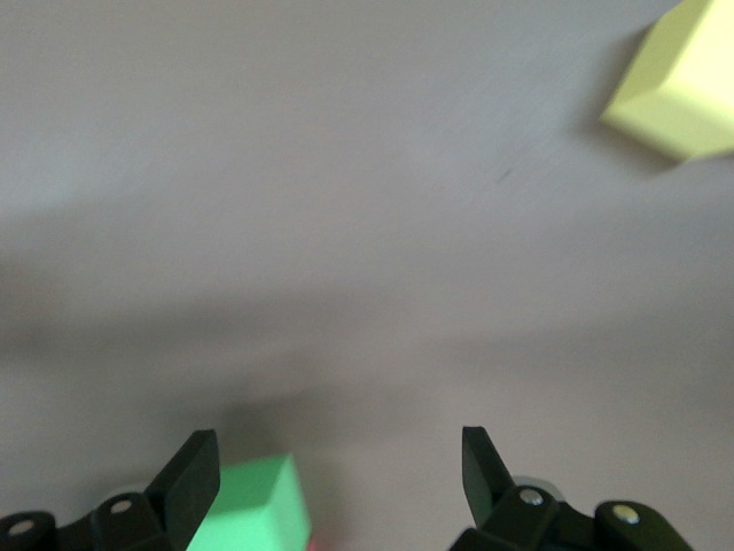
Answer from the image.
To make the green block seen at (258, 513) bump the yellow block seen at (673, 98) by a sideways shove, should the shove go leftward or rightward, as the camera sees it?
=> Rightward
If rows were numbered upward starting from the bottom edge, which of the green block seen at (258, 513) or the yellow block seen at (673, 98) would be in a higher-numbered row?
=> The yellow block
After rotating the frame by 180°, which direction from the yellow block seen at (673, 98), right or left, would you look to find the green block seen at (258, 513)?
=> Right
If a horizontal line swept down the image from its top edge, which would it touch first, the green block seen at (258, 513) or the yellow block seen at (673, 98)?
=> The yellow block
